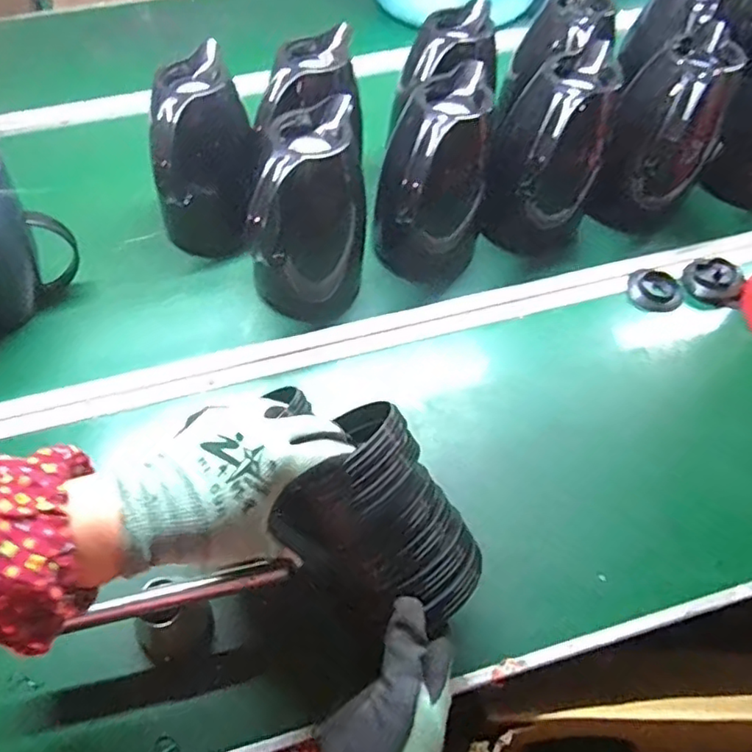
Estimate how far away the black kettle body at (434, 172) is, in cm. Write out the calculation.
Edges: (460, 62), (428, 284)
Actual size ≈ 25.0 cm
Size in the image = √((460 - 428)² + (284 - 62)²) = 224 px
Focal length ≈ 590 px
Depth = focal length · actual size / size in the image = 590 · 25.0 / 224 = 65.8 cm
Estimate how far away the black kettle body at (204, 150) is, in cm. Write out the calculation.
Edges: (201, 43), (231, 258)
Actual size ≈ 25.2 cm
Size in the image = √((231 - 201)² + (258 - 43)²) = 217 px
Depth = focal length · actual size / size in the image = 590 · 25.2 / 217 = 68.5 cm
